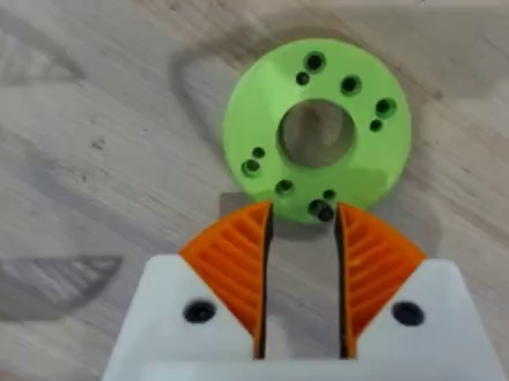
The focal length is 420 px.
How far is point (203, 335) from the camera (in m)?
0.13
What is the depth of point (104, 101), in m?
0.22
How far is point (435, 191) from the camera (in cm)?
22.6
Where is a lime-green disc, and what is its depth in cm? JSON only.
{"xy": [326, 69], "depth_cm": 19.3}
